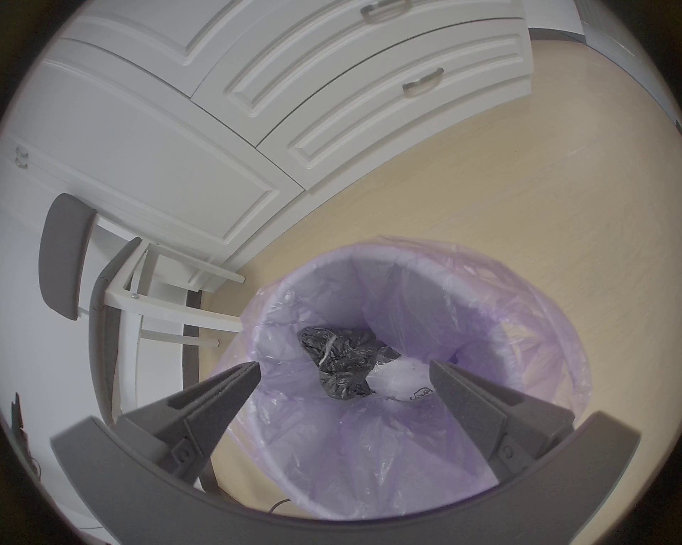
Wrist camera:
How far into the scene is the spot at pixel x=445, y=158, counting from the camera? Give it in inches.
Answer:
Looks like 15 in.
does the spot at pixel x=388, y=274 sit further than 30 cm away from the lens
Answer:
No
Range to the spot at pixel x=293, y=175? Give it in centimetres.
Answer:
Somewhere near 44 cm.
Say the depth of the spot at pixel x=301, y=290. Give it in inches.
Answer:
The spot at pixel x=301, y=290 sits about 7 in away.
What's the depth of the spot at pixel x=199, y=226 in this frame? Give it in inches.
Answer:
About 19 in.
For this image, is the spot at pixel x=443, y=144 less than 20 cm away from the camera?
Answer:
No
